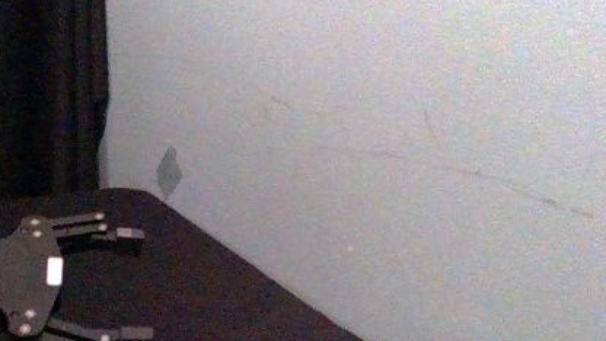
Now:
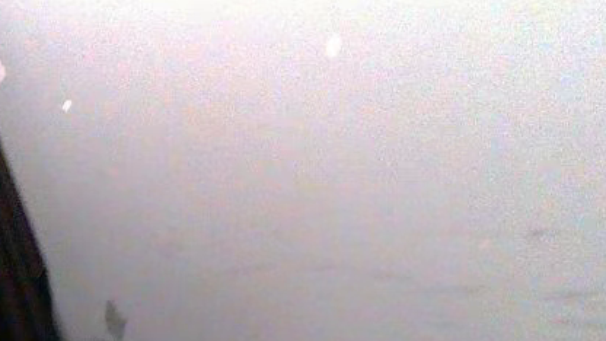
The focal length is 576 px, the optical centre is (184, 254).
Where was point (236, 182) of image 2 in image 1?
[397, 40]
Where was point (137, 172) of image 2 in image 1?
[265, 1]
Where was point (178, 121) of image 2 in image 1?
out of view
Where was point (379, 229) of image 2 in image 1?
[580, 143]
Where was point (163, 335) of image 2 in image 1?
[222, 202]
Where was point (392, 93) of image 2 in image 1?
out of view
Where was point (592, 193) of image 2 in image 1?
out of view
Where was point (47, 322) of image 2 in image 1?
[91, 154]
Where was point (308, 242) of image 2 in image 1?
[463, 137]
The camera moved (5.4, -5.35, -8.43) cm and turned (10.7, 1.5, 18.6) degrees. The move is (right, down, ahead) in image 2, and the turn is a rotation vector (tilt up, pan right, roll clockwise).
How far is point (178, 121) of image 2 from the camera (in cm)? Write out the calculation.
Same point in image 1: out of view, so can't triangulate
Estimated depth ≈ 58.6 cm
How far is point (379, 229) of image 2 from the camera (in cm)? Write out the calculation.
Same point in image 1: (580, 143)
Lens distortion: small
With the camera's turn undone = (580, 143) rotated by (-10.7, -1.5, -18.6) degrees = (508, 140)
Disparity in x = 508 - 379 = 129 px
Pixels from centre = 508 - 184 = 324 px
Depth = (focal length · move right - pixels from centre · move ahead) / disparity = (576 · 5.4 - 324 · (-8.43)) / 129 = (3110.4 - (-2731.32)) / 129 = 5841.72 / 129 = 45.3 cm
